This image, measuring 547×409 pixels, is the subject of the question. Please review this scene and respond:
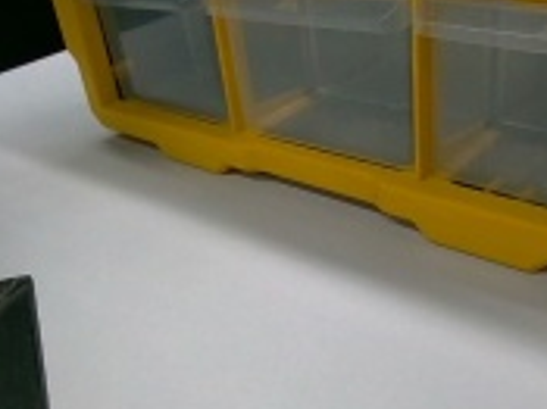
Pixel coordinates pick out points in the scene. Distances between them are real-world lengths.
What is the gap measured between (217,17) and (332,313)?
16.8 cm

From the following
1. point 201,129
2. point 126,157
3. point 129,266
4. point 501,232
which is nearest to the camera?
point 501,232

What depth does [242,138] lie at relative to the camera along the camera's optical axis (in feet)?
1.236

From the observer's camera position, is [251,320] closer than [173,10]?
Yes

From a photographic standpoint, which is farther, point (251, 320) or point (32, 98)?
point (32, 98)

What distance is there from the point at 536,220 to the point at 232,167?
178 mm

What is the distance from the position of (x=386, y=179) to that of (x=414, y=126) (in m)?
0.029

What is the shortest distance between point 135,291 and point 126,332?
0.094 ft

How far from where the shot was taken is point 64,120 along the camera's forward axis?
521 millimetres

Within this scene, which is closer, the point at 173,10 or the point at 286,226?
the point at 286,226

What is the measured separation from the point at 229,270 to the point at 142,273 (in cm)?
4.2

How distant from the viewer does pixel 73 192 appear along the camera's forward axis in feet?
1.334

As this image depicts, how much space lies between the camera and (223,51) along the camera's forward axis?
360mm

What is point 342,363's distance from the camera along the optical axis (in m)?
0.242

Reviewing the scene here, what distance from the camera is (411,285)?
0.276 meters

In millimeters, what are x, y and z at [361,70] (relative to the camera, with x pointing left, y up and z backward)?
(-40, 60, -311)

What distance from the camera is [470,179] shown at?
29.2cm

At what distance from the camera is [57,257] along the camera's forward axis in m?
0.343

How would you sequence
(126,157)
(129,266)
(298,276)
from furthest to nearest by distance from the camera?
(126,157)
(129,266)
(298,276)

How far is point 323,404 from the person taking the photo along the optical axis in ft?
0.740

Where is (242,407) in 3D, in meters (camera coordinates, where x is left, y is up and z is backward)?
(0.011, -0.070, -0.230)

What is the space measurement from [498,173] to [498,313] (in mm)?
63

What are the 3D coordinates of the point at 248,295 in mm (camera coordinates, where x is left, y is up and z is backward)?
(10, -39, -289)
